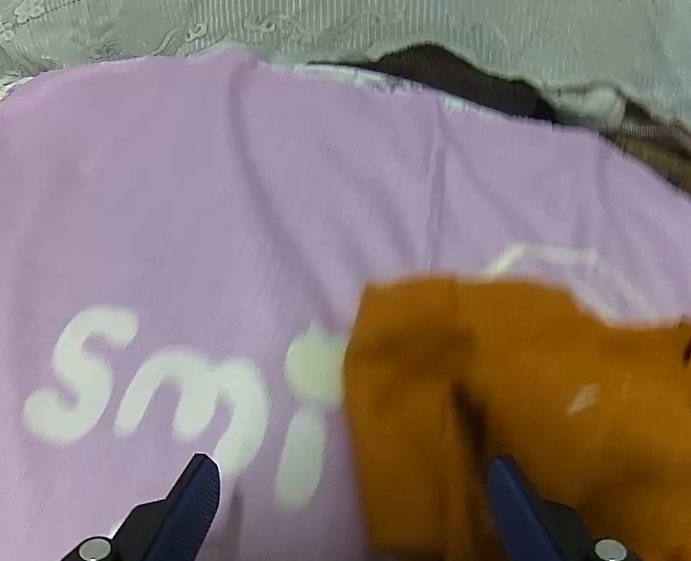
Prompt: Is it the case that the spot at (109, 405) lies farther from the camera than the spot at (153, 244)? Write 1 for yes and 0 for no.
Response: 0

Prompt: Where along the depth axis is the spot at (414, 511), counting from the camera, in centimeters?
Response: 13.8 centimeters

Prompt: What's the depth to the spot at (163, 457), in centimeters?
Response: 14.8 centimeters

